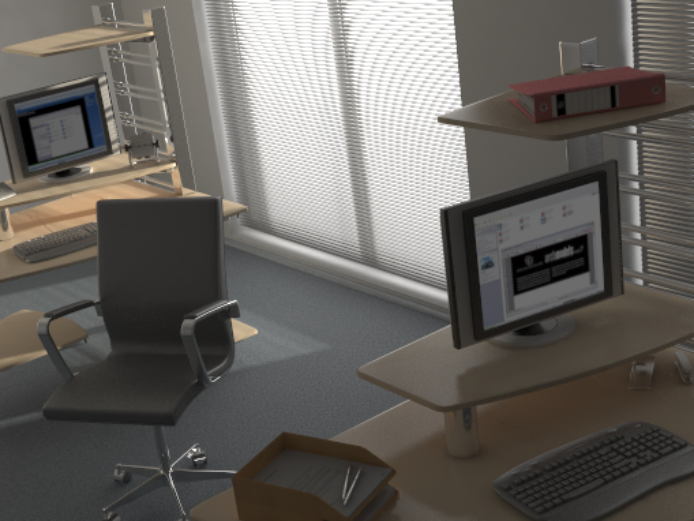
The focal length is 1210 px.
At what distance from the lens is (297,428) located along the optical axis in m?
4.76

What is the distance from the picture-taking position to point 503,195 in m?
3.03

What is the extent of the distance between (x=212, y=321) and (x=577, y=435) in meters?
1.61

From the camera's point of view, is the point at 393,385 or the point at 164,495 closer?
the point at 393,385

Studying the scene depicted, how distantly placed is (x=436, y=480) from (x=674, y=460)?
544mm

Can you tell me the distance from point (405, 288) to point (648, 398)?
2.73 m

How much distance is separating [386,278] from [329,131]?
0.78 meters

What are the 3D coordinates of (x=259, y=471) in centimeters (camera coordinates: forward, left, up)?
(289, 21, -50)

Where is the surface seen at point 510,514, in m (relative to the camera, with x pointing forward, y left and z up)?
(2.74, -0.36, -0.57)

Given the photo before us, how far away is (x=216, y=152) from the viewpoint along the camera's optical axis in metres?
6.73

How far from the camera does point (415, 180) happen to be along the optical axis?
5562mm

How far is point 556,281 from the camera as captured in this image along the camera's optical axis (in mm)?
3163

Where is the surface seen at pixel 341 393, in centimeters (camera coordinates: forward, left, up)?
(500, 2, -55)

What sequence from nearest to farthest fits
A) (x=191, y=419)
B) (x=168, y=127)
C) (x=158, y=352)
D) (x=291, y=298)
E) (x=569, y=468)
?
(x=569, y=468), (x=158, y=352), (x=191, y=419), (x=168, y=127), (x=291, y=298)

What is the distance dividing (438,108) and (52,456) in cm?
219

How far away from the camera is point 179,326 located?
14.1ft

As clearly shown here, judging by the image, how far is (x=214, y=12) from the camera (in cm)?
639

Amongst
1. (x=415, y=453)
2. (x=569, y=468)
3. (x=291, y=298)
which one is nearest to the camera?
(x=569, y=468)

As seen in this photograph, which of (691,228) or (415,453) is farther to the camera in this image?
(691,228)

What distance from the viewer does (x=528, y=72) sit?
470 cm

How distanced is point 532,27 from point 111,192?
2.10 metres

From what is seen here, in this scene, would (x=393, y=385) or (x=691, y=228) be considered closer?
(x=393, y=385)

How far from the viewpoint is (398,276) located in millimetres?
5994
